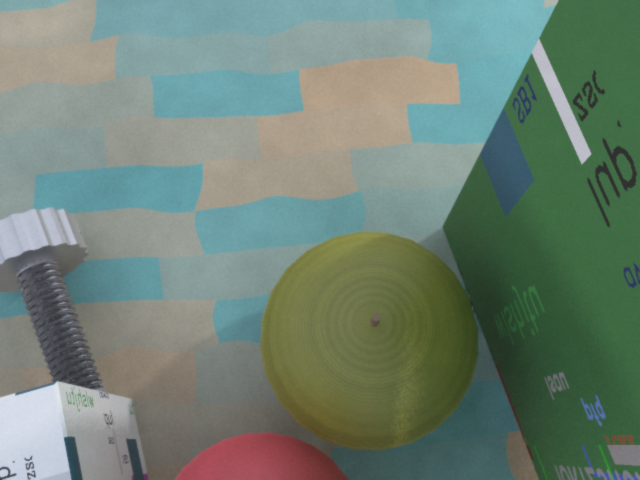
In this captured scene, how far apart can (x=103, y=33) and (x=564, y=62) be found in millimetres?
226

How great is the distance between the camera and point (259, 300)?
0.280 m

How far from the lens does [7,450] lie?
7.51 inches

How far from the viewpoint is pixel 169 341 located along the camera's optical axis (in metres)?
0.276

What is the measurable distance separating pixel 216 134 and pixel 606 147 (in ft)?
0.619

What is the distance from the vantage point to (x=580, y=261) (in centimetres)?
16.8

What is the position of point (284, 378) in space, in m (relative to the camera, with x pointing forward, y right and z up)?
(0.221, -0.011, -0.042)

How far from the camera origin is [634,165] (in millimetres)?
132

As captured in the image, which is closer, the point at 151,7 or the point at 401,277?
the point at 401,277

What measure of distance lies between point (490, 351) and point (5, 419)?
167 millimetres

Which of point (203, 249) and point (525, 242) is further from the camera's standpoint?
point (203, 249)

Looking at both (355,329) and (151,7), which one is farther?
(151,7)

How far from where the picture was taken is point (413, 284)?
0.711 ft

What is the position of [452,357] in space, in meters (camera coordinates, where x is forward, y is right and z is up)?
(0.216, 0.039, -0.035)

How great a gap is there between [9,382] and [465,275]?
17.6 cm

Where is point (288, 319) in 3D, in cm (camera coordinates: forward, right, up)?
(22.0, -1.0, -2.4)

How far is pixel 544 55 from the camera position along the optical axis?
15.4 centimetres

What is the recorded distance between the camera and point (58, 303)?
0.255 m

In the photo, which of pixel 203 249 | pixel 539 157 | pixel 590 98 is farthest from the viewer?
pixel 203 249

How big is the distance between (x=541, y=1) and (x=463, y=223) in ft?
0.403

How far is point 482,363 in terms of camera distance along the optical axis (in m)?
0.272

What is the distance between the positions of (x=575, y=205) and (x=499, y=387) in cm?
12.6

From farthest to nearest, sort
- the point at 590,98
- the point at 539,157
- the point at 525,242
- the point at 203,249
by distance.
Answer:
1. the point at 203,249
2. the point at 525,242
3. the point at 539,157
4. the point at 590,98
